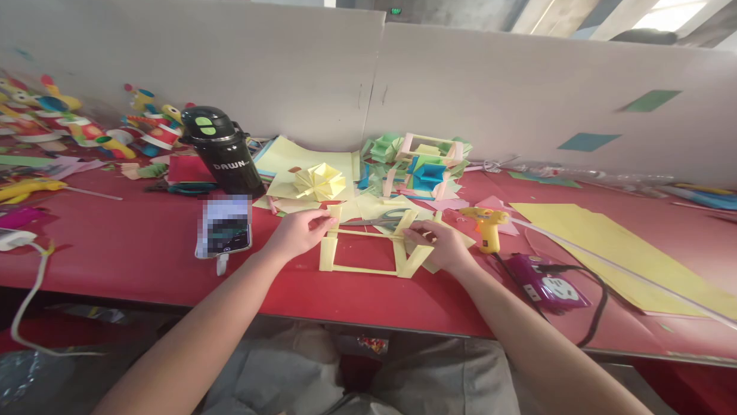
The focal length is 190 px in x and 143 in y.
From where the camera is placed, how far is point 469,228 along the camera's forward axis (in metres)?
0.433

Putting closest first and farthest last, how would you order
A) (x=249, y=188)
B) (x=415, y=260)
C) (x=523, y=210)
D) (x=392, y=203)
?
(x=415, y=260)
(x=249, y=188)
(x=392, y=203)
(x=523, y=210)

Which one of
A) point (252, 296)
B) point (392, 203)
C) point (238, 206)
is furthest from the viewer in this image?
point (392, 203)

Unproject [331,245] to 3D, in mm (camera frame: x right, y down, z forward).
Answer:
(-52, 69, 255)

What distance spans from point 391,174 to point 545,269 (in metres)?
0.354

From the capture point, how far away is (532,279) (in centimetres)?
33.9

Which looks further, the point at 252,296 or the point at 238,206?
the point at 238,206

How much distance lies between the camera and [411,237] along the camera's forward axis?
0.349m

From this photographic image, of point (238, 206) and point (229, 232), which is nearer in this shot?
point (229, 232)

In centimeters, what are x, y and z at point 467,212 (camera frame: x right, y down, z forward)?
(20.9, 1.3, 43.0)

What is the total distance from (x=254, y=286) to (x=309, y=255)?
106mm

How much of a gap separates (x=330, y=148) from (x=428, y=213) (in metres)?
0.424

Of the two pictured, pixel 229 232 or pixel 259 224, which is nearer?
pixel 229 232

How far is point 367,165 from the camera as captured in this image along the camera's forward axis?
585 mm

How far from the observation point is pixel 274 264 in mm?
245

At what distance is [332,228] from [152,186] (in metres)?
0.472

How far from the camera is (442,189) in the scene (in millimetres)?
496

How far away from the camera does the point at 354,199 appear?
0.454 m

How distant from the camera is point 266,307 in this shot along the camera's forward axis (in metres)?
0.242

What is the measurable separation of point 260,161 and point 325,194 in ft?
0.869

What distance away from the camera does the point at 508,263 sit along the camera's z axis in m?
0.364

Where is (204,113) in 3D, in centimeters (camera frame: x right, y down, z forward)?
(-26.2, -20.1, 26.5)

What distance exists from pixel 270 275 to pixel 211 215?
212 millimetres
